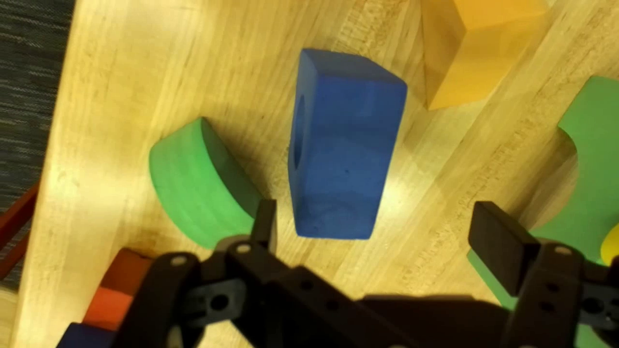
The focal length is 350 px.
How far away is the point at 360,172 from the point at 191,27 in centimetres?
12.4

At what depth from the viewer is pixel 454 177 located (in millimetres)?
246

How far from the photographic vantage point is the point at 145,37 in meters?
0.19

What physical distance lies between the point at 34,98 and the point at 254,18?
124.9 cm

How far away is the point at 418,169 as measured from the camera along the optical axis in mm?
242

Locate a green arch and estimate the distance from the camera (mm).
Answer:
(598, 165), 201 mm

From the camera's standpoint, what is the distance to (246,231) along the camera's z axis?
20.7 cm

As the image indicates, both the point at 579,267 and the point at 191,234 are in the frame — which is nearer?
the point at 579,267

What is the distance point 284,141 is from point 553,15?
6.85 inches

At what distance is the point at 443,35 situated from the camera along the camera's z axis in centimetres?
17.7

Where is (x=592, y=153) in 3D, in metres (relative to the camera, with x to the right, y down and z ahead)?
(0.165, -0.012, 0.206)

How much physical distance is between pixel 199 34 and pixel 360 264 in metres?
0.20

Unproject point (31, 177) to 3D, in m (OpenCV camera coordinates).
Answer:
(-0.967, 0.013, 1.232)

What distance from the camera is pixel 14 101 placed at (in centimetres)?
110.9

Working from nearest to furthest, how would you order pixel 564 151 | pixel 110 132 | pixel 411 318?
1. pixel 411 318
2. pixel 110 132
3. pixel 564 151

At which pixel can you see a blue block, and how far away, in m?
(352,154), 0.146 m

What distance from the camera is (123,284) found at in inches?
8.82

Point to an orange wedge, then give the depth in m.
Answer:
[486, 52], 0.173 m

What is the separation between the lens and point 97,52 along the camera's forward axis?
193 mm

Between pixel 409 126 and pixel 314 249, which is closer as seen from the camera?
pixel 409 126
